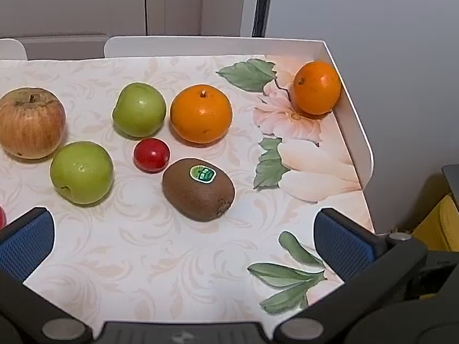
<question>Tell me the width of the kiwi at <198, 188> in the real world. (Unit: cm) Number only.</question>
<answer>6.2</answer>
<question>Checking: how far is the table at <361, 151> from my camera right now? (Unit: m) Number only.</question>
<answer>0.370</answer>
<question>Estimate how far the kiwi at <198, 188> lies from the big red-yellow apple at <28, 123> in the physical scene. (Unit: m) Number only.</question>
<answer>0.161</answer>
